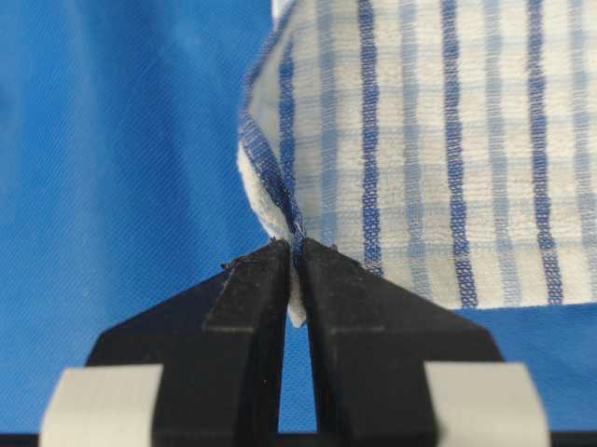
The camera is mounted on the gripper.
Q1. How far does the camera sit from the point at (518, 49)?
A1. Estimated at 197 mm.

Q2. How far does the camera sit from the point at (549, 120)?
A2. Estimated at 195 mm.

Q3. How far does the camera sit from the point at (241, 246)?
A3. Estimated at 207 mm.

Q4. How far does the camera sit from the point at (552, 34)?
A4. Estimated at 195 mm.

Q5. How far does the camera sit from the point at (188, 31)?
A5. Estimated at 208 mm.

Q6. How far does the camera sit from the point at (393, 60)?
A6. Estimated at 200 mm.

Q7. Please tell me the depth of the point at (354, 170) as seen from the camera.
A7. About 199 mm from the camera.

